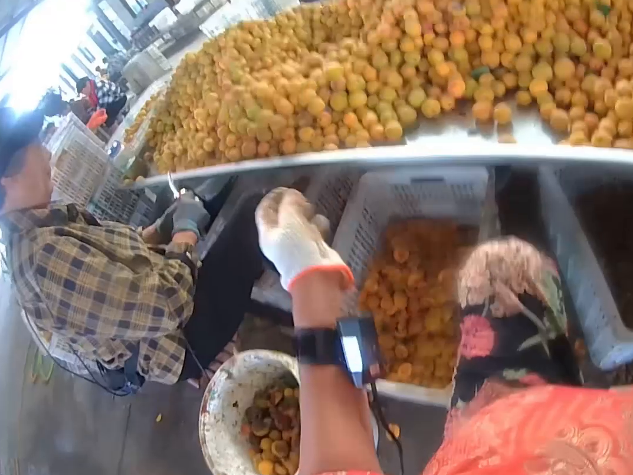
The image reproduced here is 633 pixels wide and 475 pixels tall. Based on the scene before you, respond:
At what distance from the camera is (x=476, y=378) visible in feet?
1.295

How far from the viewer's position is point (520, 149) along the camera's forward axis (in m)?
0.635

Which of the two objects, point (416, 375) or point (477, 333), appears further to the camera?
point (416, 375)

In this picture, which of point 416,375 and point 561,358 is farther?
point 416,375

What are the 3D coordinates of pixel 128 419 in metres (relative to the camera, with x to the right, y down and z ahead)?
(-0.954, 0.813, 1.399)

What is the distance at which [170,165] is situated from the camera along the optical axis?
4.085 ft

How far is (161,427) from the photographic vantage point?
129.4 cm

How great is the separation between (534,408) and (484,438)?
50mm

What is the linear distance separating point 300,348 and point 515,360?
0.264 metres

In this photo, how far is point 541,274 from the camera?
1.332 feet

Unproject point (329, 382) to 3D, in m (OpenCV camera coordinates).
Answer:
(0.008, 0.141, 0.336)

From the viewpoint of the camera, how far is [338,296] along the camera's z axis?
0.369 meters

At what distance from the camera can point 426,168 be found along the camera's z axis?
32.40 inches

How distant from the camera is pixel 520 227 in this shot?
102.6 cm

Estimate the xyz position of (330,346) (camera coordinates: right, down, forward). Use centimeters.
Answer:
(1.2, 10.5, 34.1)

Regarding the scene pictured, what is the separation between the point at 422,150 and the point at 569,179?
12.60 inches

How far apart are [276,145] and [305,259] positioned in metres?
0.630

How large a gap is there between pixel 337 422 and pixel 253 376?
0.522 meters

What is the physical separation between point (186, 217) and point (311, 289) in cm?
58.2

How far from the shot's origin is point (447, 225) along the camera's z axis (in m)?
0.985
